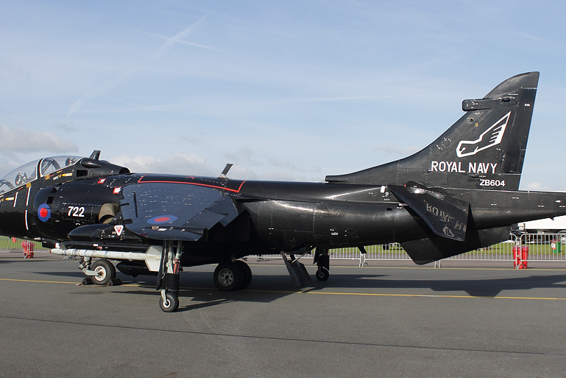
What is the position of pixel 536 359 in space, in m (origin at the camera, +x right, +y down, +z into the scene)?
(3.27, 2.21, 6.57)

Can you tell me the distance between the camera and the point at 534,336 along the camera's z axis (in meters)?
7.87

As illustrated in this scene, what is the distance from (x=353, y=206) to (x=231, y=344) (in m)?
5.35

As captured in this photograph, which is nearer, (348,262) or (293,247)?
(293,247)

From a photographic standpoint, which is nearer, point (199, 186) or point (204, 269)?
point (199, 186)

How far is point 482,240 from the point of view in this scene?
36.7 ft

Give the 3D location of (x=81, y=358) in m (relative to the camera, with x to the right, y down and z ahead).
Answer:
(-2.66, 2.24, 6.69)

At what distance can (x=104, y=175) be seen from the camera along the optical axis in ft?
47.2

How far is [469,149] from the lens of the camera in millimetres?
11618

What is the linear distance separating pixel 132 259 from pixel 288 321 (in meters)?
4.09

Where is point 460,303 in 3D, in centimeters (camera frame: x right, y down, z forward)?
(384, 249, 1100)

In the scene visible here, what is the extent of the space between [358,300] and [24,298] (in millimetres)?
7758

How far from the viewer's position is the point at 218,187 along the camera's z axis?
43.2 feet

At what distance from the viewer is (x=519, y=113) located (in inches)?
448

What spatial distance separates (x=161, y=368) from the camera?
6260mm

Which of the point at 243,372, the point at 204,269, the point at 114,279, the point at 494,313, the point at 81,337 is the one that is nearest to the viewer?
the point at 243,372

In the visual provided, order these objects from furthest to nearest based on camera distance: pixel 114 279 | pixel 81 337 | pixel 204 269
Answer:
pixel 204 269
pixel 114 279
pixel 81 337

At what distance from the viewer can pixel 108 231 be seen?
11353mm

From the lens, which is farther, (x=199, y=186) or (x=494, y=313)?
(x=199, y=186)

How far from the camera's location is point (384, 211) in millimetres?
11543

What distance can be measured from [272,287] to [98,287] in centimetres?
485

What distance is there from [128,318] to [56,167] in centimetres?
738

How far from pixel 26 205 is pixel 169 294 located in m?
7.05
